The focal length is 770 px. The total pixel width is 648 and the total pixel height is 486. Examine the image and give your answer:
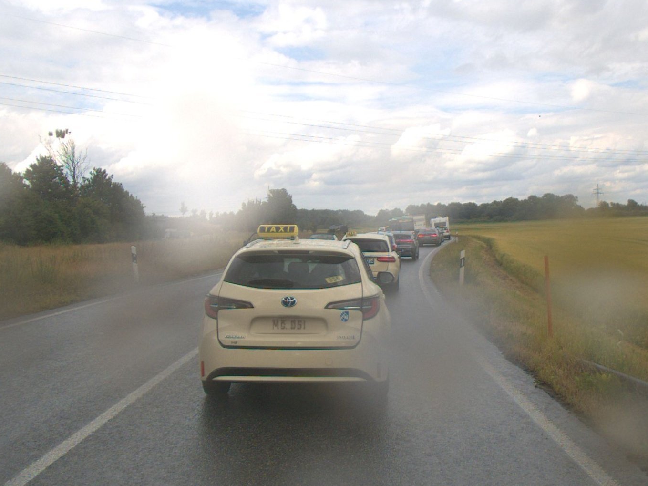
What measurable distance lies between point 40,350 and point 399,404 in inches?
225

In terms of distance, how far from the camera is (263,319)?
21.0 ft

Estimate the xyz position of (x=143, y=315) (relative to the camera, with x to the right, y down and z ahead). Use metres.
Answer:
(-3.31, 1.26, 14.33)

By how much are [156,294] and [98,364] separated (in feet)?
33.1

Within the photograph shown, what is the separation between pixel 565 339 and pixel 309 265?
15.4ft

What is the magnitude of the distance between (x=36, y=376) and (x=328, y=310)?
12.7ft

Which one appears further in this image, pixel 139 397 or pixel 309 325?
pixel 139 397

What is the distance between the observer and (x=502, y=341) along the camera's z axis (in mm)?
10843

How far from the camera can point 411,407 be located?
21.2ft

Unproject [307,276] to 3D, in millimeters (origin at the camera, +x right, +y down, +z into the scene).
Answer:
(-174, 343, 8277)

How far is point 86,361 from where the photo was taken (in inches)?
368

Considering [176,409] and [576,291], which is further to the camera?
[576,291]

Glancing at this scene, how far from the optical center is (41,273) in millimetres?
26483

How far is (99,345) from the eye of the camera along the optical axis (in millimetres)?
10643

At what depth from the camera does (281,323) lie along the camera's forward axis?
635 cm

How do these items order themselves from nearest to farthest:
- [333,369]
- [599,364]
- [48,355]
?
[333,369], [599,364], [48,355]

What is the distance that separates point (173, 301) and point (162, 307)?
5.04ft

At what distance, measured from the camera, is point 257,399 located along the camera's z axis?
6.48 meters

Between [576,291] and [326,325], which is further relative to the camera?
[576,291]

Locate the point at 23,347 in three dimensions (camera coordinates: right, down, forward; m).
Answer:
(-3.98, 1.32, 10.39)

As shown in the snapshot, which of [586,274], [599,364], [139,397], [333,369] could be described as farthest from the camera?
[586,274]

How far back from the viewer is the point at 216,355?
634 cm

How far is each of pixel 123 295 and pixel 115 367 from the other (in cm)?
1026
